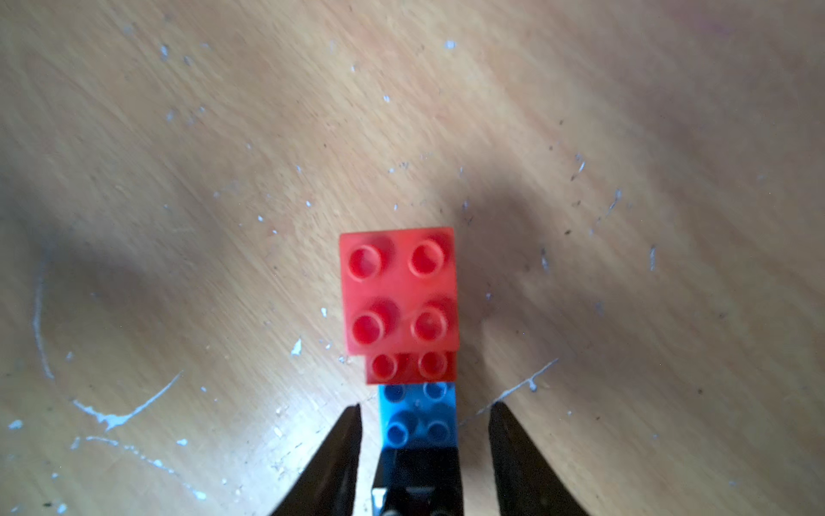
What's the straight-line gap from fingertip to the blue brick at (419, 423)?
0.1 centimeters away.
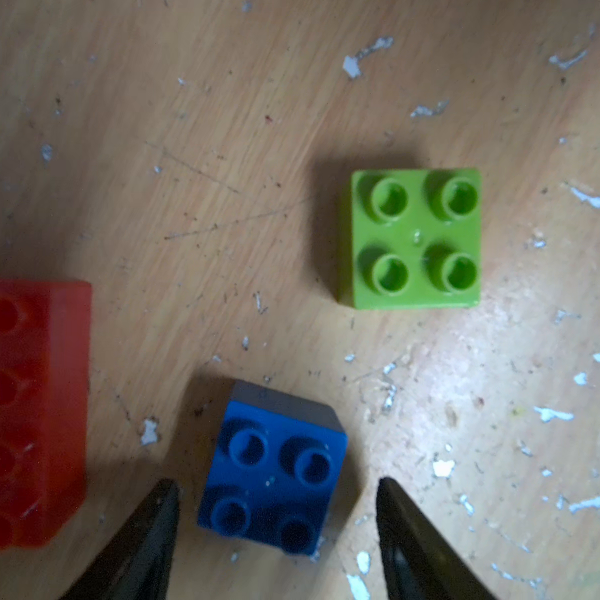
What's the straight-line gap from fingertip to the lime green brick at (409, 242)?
7.4 centimeters away.
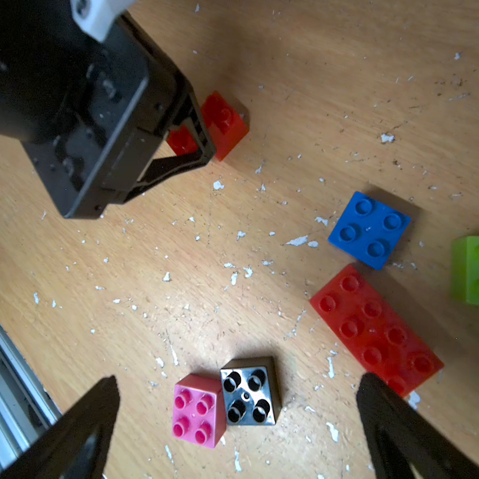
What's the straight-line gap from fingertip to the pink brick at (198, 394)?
9.4 centimeters away.
